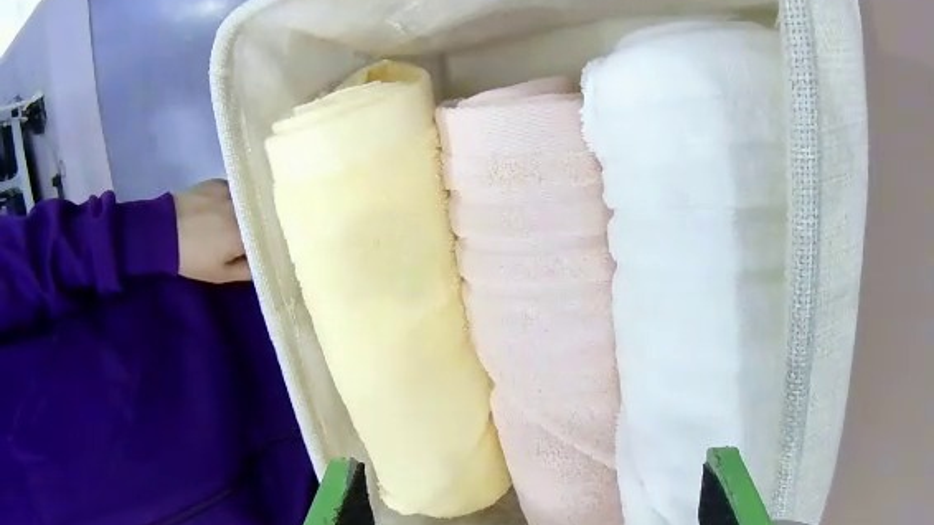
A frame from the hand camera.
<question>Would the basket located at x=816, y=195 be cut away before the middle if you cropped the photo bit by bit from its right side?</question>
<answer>Yes</answer>
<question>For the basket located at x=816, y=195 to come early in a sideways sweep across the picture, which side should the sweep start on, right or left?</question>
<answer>Right</answer>
